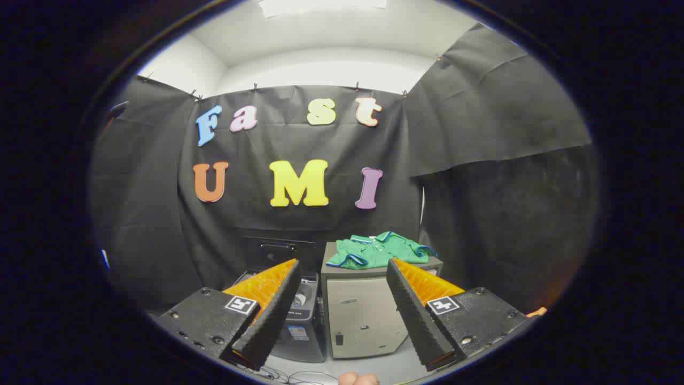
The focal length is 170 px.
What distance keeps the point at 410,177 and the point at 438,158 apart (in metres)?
0.288

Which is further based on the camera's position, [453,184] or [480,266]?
[453,184]

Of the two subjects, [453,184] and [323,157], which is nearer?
[453,184]

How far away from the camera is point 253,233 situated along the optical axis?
0.985 m

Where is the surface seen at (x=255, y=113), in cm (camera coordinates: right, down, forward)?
(-65.8, -66.3, 97.1)

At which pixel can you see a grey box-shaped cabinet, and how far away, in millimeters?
[363, 315], 452 millimeters

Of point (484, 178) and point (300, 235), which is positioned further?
point (300, 235)

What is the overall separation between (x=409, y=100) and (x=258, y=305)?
1.384 metres

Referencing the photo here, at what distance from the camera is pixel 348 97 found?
1.077 meters

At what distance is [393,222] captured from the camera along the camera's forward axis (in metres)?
1.069

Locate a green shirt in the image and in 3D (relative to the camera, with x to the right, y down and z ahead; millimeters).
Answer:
(377, 250), at (111, 237, 598)

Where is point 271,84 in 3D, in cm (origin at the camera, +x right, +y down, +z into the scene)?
(-61.9, -103.3, 102.5)

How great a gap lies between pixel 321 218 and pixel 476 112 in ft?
3.450

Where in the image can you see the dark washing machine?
[302, 320]

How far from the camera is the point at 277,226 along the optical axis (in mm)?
1002

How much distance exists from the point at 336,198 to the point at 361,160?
1.045 ft

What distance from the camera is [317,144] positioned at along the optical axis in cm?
103.4

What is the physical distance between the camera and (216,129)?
0.935 metres

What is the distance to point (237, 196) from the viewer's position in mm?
968

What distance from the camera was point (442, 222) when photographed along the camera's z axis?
2.717ft
